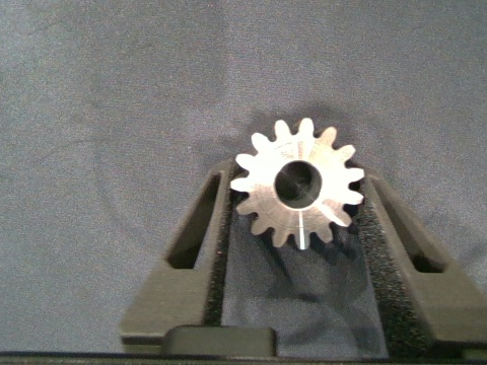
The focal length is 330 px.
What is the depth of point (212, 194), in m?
0.11
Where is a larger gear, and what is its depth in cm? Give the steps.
Location: (298, 180)
Edge pixels: (233, 181), (348, 185)
Size in pixels = sqrt((348 - 233)^2 + (185 - 181)^2) = 115 px
Actual size: about 3.8 cm
Depth = focal length * actual size / size in pixels = 330 * 3.8 / 115 = 10.9 cm
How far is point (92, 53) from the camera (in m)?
0.12
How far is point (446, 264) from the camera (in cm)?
7.9
